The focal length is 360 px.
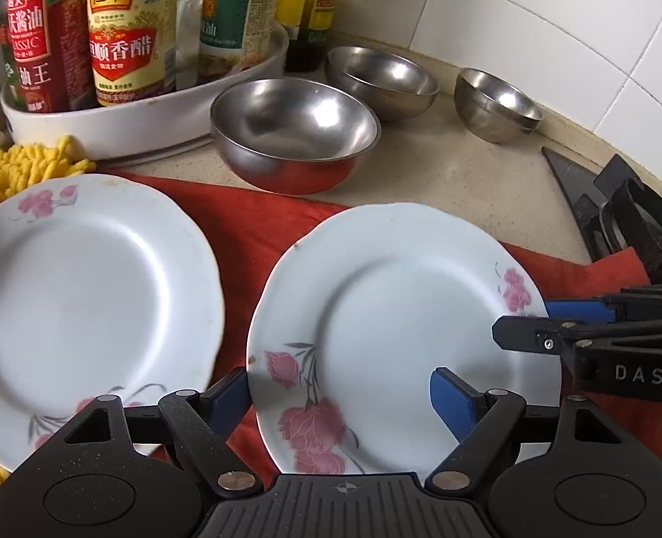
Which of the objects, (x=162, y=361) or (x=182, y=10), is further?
(x=182, y=10)

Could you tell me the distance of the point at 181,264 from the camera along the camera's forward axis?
0.612ft

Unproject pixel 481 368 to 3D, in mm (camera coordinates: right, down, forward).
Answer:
(74, 49, 165)

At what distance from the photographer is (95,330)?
0.508ft

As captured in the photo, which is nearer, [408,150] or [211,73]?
[211,73]

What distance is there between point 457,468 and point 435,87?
36.0 cm

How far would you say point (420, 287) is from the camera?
17.5cm

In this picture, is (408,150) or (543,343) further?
(408,150)

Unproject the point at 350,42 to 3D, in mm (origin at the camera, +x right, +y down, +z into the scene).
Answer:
(22, -297, 410)

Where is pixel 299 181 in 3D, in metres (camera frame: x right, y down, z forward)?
(-0.020, -0.054, 0.217)

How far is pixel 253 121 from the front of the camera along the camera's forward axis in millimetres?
246

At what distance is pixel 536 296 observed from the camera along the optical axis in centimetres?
19.5

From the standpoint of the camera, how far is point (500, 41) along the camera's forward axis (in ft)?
1.254

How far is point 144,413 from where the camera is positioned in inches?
3.27

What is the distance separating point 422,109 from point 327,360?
27.9 cm

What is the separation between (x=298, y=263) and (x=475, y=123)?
1.036 feet

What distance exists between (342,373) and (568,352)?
0.100 m

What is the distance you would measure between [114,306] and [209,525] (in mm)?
152

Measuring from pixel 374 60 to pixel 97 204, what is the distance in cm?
30.8

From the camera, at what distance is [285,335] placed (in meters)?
0.149

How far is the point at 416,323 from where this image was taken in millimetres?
167

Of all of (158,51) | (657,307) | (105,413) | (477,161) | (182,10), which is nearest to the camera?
(105,413)

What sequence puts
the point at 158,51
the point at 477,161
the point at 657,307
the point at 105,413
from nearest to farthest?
the point at 105,413 → the point at 657,307 → the point at 158,51 → the point at 477,161
